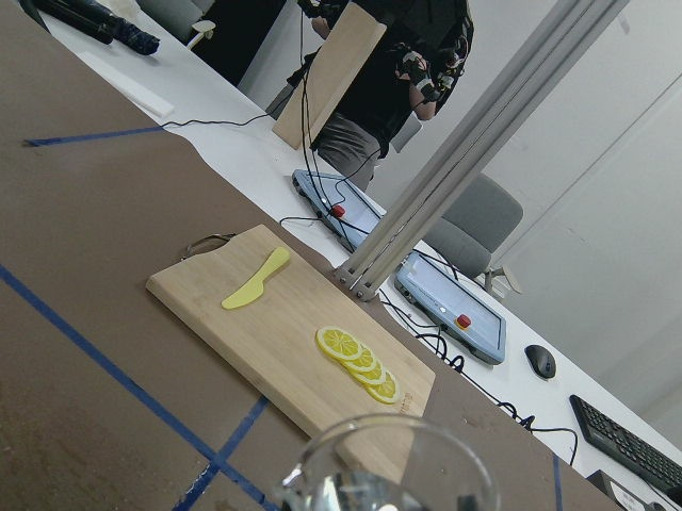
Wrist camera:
Q1. I want the one farther from the camera, pixel [275, 121] or pixel [247, 166].
A1. pixel [275, 121]

Q2. I want the one farther from the camera, pixel [421, 232] or pixel [556, 274].
A2. pixel [556, 274]

Q3. I want the one farther from the camera, pixel [231, 154] or pixel [315, 56].
A3. pixel [315, 56]

Q4. Please tell me the depth of pixel [644, 163] as seen from the camera. (Unit: m) A rough figure will do.
A4. 2.3

Q5. Please give distance of pixel [275, 121] from pixel [247, 166]. (Unit: m) A rough figure will do.
A5. 0.4

